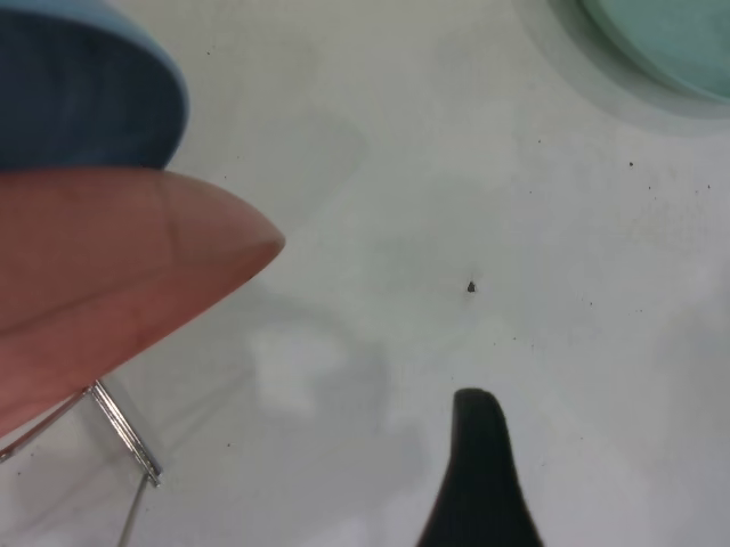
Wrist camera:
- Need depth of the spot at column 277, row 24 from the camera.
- 0.289 m
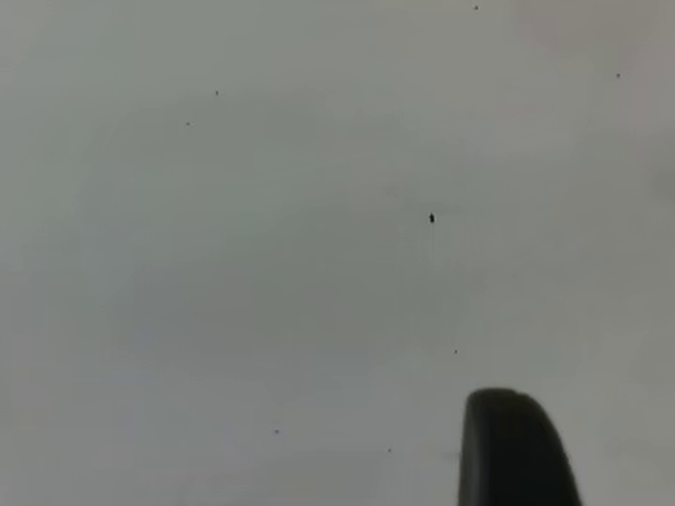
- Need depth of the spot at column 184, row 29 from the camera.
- 0.517 m
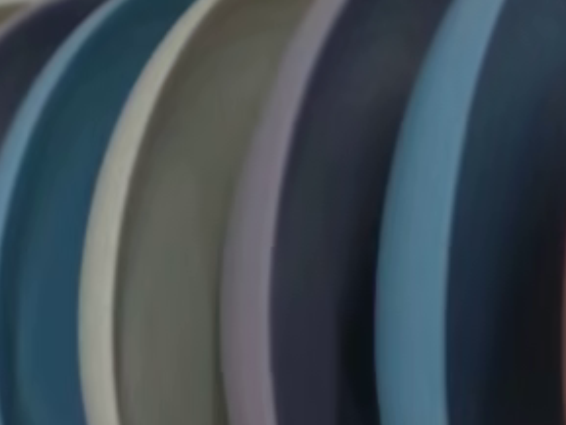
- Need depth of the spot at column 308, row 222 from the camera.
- 0.237 m
